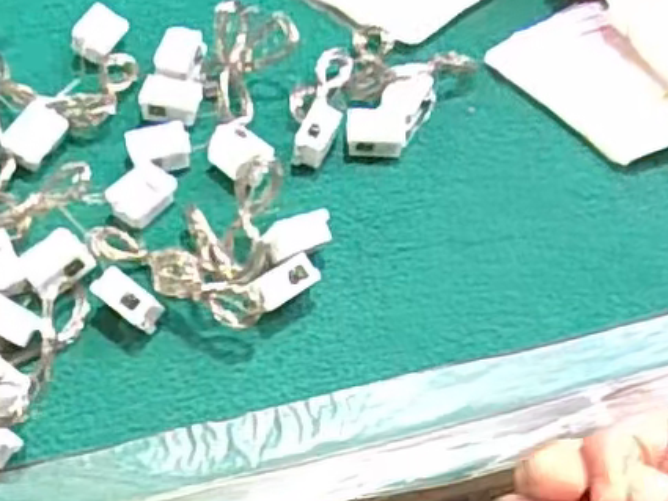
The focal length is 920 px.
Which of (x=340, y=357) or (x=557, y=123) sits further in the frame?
(x=557, y=123)

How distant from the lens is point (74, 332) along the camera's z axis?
373 mm

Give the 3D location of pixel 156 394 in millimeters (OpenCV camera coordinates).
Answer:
(-71, 58, 361)

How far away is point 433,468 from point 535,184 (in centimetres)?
15.8

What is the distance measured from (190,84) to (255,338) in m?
0.147

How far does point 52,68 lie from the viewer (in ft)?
1.561

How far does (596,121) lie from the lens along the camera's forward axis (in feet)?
1.515

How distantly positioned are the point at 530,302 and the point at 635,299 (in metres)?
0.046

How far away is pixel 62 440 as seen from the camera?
34.6 centimetres

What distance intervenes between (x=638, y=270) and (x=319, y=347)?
0.147m

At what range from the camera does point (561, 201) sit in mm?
434

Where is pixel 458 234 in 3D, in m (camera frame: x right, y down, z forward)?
(0.056, -0.006, 0.419)

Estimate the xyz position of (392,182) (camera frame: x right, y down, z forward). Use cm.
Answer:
(2.7, -3.1, 43.6)

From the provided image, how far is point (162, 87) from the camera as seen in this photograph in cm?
45.3

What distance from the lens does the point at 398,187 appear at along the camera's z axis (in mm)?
435

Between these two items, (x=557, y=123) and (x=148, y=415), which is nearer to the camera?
(x=148, y=415)

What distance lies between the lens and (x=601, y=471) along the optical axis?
240 millimetres

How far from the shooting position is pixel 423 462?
1.139 feet

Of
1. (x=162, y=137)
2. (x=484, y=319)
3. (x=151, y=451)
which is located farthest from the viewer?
(x=162, y=137)

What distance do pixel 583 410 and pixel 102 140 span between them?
25.3 centimetres

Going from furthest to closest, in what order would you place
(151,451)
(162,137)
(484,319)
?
(162,137) > (484,319) > (151,451)

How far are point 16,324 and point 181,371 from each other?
0.068 metres

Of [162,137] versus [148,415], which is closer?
[148,415]
